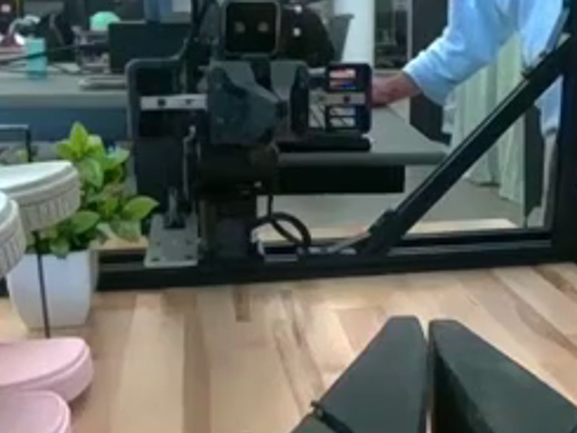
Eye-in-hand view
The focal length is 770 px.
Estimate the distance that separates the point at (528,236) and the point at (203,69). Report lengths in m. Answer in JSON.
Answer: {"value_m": 0.393}
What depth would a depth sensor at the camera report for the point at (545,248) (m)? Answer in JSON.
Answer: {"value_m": 0.780}
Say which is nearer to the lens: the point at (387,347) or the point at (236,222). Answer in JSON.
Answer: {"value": "point at (387,347)"}
